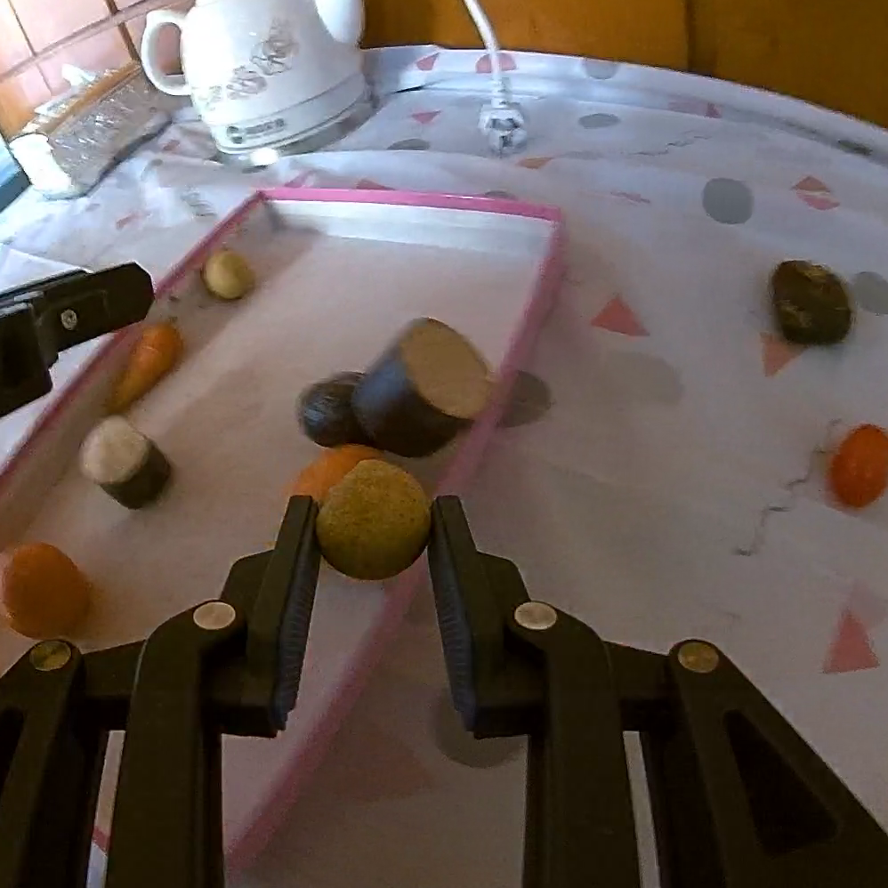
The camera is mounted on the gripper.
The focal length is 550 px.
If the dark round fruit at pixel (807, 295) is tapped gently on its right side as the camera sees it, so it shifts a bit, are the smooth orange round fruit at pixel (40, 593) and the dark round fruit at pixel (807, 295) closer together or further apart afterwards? Closer together
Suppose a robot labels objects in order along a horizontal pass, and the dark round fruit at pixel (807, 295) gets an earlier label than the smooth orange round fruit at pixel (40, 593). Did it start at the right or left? Right
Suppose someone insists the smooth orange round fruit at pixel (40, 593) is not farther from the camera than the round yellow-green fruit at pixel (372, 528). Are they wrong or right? Wrong
